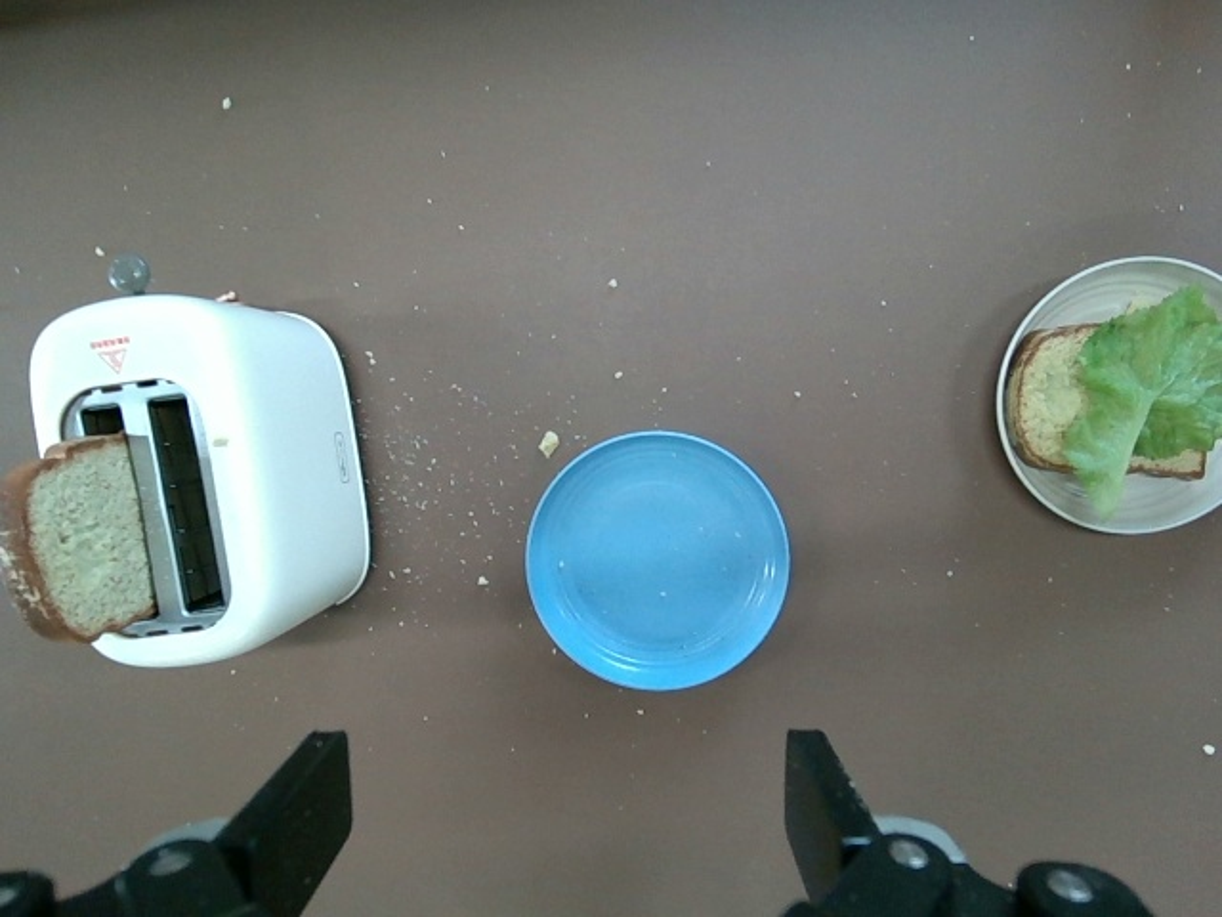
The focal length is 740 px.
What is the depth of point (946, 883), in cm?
9.7
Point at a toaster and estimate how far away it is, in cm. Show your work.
Location: (226, 392)
Opposite edges: (168, 294), (239, 652)
Apparent size = sqrt((239 - 168)**2 + (652 - 294)**2) = 365 px
Physical size ~ 21.2 cm
Distance from the camera = focal length * physical size / apparent size = 740 * 21.2 / 365 = 43.0 cm
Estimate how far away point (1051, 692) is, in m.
0.57
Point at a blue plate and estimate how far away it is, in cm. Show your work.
Location: (655, 543)
Opposite edges: (527, 560), (789, 560)
Apparent size = 789 - 527 = 262 px
Physical size ~ 19.6 cm
Distance from the camera = focal length * physical size / apparent size = 740 * 19.6 / 262 = 55.4 cm
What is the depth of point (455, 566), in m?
0.59
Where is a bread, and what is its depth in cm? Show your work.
Location: (73, 549)
Opposite edges: (55, 446), (87, 640)
Apparent size = sqrt((87 - 55)**2 + (640 - 446)**2) = 197 px
Physical size ~ 10.4 cm
Distance from the camera = focal length * physical size / apparent size = 740 * 10.4 / 197 = 39.1 cm
